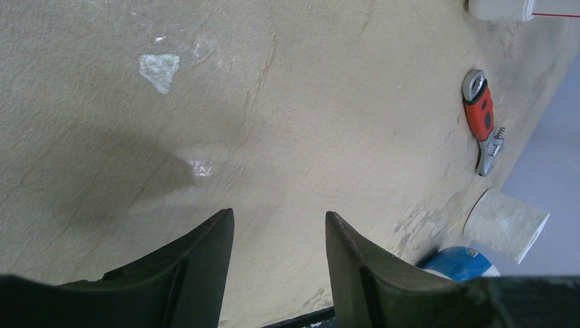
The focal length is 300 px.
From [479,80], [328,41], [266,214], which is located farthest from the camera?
[479,80]

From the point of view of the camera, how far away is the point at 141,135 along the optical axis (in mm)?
133

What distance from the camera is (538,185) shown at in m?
0.671

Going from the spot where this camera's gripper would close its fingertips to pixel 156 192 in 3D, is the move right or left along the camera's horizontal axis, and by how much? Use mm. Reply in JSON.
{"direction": "left", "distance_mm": 62}

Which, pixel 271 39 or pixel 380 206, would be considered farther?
pixel 380 206

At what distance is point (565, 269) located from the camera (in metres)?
0.618

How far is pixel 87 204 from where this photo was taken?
0.130 meters

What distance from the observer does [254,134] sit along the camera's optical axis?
0.568 feet

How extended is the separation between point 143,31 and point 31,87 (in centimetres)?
4.4

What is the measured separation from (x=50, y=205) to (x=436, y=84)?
12.10 inches

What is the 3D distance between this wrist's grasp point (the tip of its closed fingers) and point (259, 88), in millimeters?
69

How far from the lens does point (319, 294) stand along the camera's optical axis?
1.009 ft

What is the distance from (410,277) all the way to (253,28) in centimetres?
13.1

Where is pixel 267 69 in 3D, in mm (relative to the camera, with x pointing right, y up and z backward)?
(-14, 52, -161)

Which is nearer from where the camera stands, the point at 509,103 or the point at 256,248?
the point at 256,248

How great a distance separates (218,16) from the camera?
133mm

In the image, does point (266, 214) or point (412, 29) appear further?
point (412, 29)

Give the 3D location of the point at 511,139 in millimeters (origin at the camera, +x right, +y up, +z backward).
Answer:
(409, 49, -549)

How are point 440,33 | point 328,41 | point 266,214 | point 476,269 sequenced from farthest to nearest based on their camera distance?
1. point 476,269
2. point 440,33
3. point 266,214
4. point 328,41

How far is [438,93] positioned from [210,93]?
0.798 ft

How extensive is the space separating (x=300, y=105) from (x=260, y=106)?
3.0cm

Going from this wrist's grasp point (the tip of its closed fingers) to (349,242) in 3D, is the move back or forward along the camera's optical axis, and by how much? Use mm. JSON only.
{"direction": "back", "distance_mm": 52}

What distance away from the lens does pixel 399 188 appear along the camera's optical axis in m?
0.326

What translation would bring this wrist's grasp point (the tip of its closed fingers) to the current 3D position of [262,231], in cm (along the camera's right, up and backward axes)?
(-1.5, -2.3, -6.3)

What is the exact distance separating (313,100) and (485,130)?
31.0cm

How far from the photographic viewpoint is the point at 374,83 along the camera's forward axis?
8.84 inches

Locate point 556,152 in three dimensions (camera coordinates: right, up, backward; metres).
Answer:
(0.594, 0.029, -0.660)
